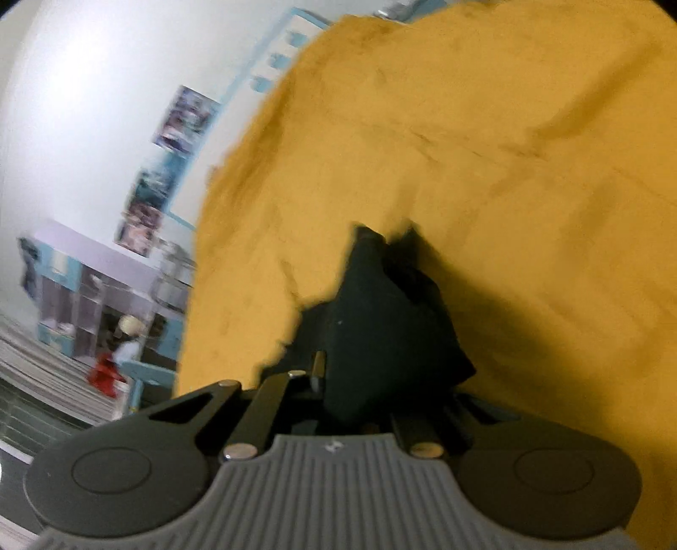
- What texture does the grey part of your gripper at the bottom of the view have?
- It has a row of parallel ridges running along it.
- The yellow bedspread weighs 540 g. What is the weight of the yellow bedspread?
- 540 g
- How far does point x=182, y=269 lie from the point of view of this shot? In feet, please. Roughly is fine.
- ~6 feet
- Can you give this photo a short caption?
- Gripper with dark cloth above a yellow bed
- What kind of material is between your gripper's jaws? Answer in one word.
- Fabric
